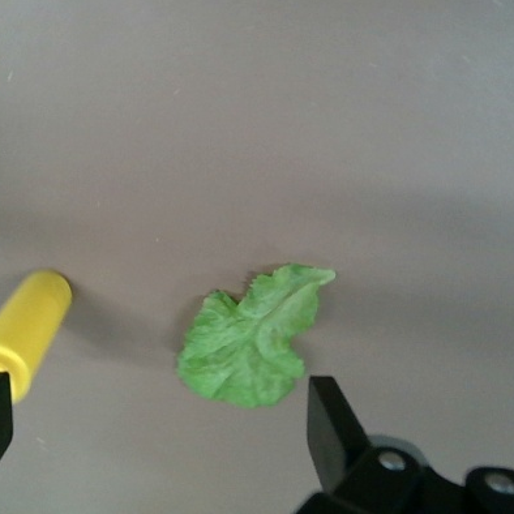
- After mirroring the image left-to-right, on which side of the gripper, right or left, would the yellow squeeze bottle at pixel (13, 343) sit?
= right
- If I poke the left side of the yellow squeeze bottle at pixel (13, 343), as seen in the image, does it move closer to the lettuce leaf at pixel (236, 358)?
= yes
